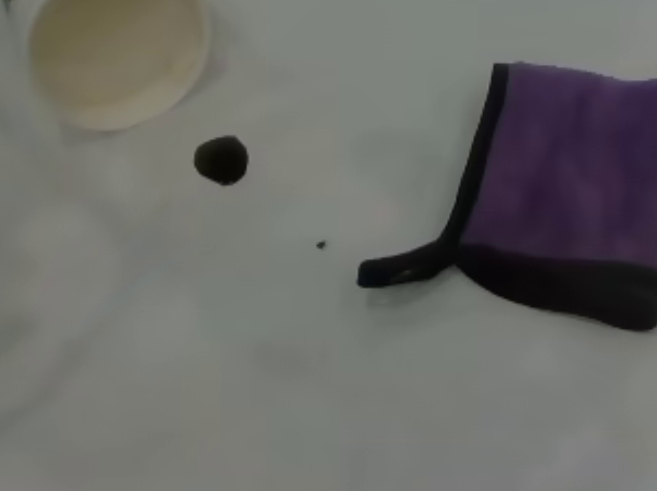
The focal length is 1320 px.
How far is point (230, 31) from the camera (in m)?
0.68
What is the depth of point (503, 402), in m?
0.55
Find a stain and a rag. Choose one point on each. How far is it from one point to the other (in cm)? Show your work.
Stain: at (219, 160), depth ≈ 63.7 cm
Rag: at (586, 193), depth ≈ 58.9 cm
Difference across the image ≈ 17.3 cm
Depth difference = 63.7 − 58.9 = 4.8 cm
Straight-line distance = √(difference across the image² + depth difference²) = √(17.3² + 4.8²) = 18.0 cm
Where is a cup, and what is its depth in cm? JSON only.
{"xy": [108, 38], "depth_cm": 65.9}
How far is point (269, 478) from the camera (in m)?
0.54
